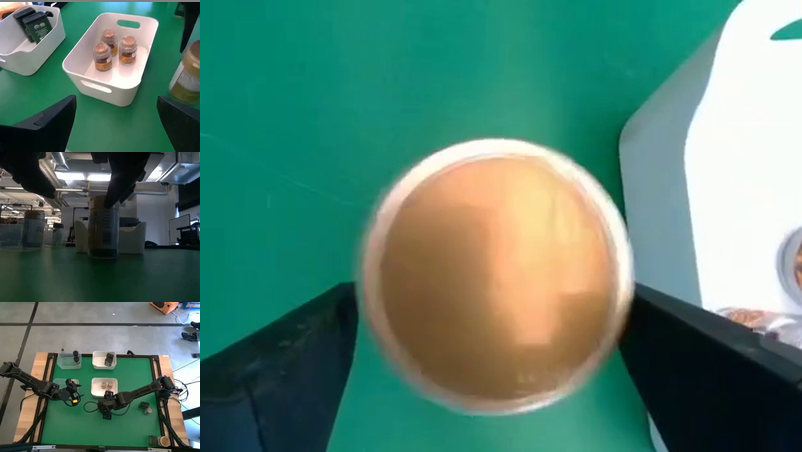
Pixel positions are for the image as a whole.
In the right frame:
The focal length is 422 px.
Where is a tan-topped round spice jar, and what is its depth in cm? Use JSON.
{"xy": [495, 271], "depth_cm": 8.5}
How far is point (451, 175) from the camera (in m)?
0.085
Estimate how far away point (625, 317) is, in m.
0.091
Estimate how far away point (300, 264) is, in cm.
19.3
